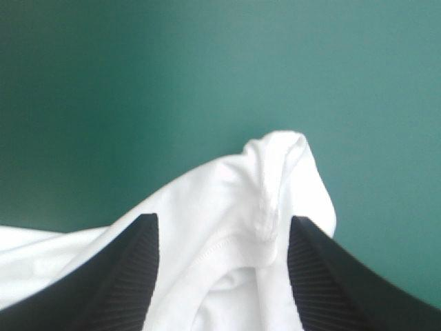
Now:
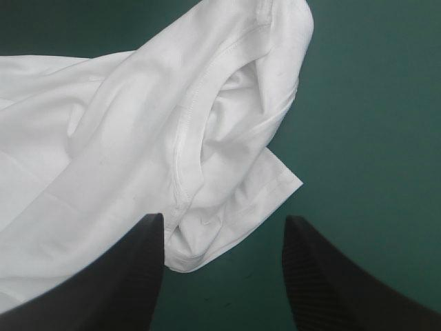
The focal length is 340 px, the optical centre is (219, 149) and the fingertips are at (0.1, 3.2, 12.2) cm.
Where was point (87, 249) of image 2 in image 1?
out of view
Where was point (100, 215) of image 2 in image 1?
out of view
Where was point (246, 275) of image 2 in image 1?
out of view
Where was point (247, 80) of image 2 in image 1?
[245, 281]
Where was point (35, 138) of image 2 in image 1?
out of view
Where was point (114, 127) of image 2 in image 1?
out of view
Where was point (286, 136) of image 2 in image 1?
out of view
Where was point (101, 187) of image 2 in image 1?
out of view
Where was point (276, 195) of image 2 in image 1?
out of view
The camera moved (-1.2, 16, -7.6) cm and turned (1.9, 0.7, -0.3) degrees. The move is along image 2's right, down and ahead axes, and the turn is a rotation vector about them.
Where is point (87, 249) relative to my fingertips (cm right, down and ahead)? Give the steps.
Match in image 1: out of view, so can't triangulate
Depth ~ 29.9 cm
Right of the camera = (x - centre x) * depth / focal length = (87 - 219) * 29.9 / 340 = -11.6 cm
Down from the camera = (y - centre y) * depth / focal length = (249 - 149) * 29.9 / 340 = 8.8 cm
Offset = (right, down, depth) - fingertips = (-11.6, 8.8, 29.9) - (0.1, 3.2, 12.2) = (-11.7, 5.6, 17.7) cm
Would the fingertips close on that exact spot? no
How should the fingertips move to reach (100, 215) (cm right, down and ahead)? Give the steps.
Match in image 1: out of view, so can't triangulate
Depth ~ 30.5 cm
Right of the camera = (x - centre x) * depth / focal length = (100 - 219) * 30.5 / 340 = -10.7 cm
Down from the camera = (y - centre y) * depth / focal length = (215 - 149) * 30.5 / 340 = 5.9 cm
Offset = (right, down, depth) - fingertips = (-10.7, 5.9, 30.5) - (0.1, 3.2, 12.2) = (-10.8, 2.7, 18.3) cm
Would the fingertips close on that exact spot? no
